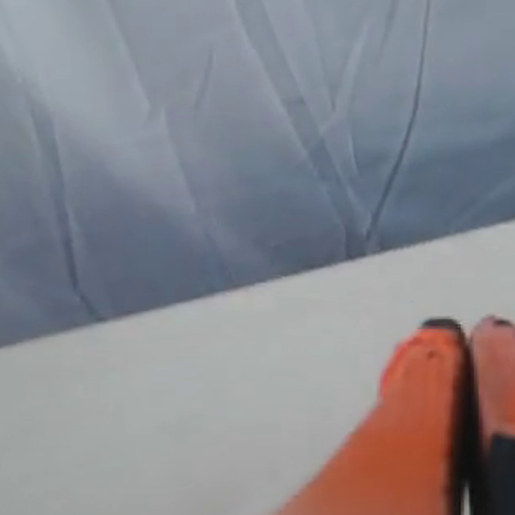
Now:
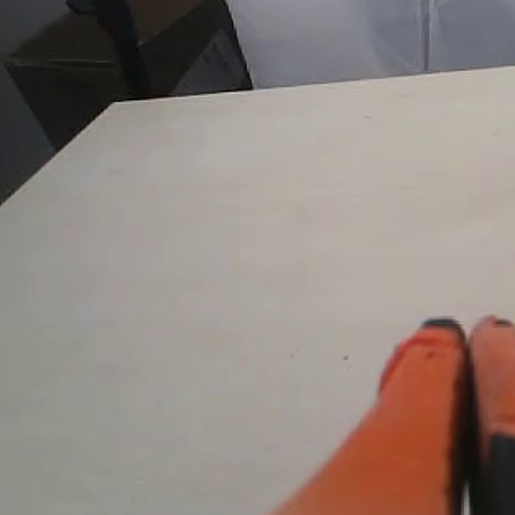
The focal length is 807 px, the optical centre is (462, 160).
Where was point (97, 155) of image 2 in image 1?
out of view
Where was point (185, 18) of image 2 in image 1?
out of view
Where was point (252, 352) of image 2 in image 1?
out of view
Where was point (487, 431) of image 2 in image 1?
on the gripper
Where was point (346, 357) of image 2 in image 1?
out of view
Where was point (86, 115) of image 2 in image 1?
out of view
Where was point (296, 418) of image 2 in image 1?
out of view
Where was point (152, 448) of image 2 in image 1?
out of view
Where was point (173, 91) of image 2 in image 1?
out of view
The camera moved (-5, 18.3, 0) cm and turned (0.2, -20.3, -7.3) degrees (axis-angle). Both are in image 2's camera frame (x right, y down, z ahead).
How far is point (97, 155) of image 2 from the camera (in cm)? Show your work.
Match in image 1: out of view, so can't triangulate
Depth by eye ≈ 65.5 cm
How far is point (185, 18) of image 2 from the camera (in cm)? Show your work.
Match in image 1: out of view, so can't triangulate
Depth by eye ≈ 92.3 cm
